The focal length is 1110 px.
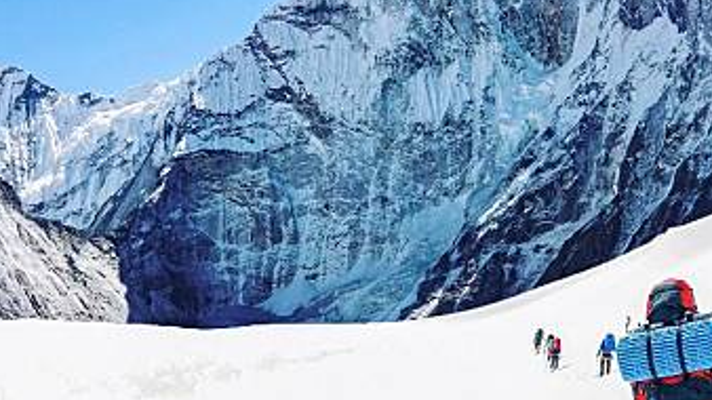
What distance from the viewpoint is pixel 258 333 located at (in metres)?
38.1

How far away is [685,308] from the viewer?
11.5m

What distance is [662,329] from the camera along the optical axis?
1149 cm

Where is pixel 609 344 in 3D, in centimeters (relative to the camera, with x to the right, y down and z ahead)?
(657, 372, 2899)

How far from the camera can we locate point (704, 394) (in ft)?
37.0

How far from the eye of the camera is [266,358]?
32.0 metres

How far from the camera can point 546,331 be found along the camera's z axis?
40421 mm

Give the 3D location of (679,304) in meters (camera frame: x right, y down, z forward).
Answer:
(3.33, 1.07, 11.50)

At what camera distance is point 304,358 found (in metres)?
33.1

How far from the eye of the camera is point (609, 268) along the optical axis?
6069cm

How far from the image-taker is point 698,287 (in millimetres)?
32132

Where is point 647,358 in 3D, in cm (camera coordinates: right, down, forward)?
(299, 163, 1149)
